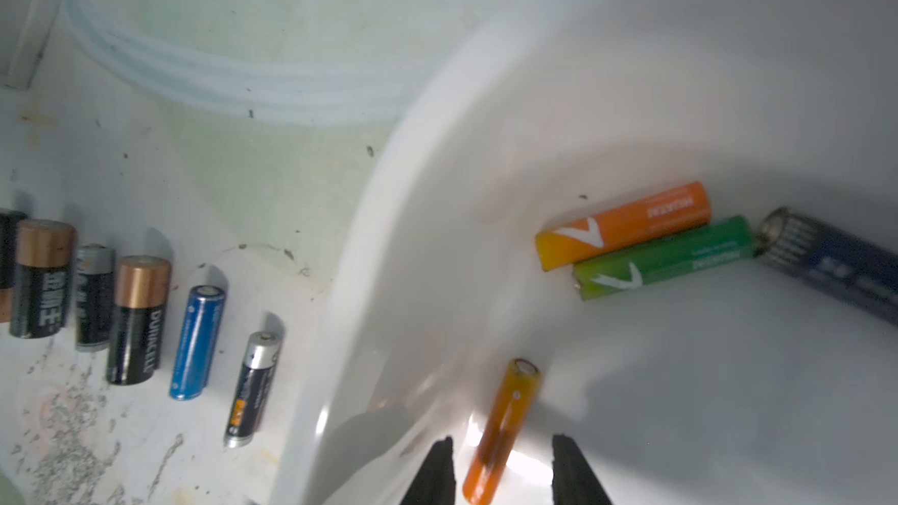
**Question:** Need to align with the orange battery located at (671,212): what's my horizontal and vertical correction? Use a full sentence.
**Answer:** In the plane at right angles to the fingers, the tool must move to align with the orange battery located at (671,212) by 1.8 in to the right and 2.2 in up.

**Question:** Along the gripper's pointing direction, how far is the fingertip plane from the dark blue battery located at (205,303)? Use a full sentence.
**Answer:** The dark blue battery located at (205,303) lies ahead of the gripper tips, along the gripper axis, by 1.8 in.

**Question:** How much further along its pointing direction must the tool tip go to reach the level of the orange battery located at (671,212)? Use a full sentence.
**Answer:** Counting only the direction the gripper points, the orange battery located at (671,212) is ahead of the jaw tips by 0.9 in.

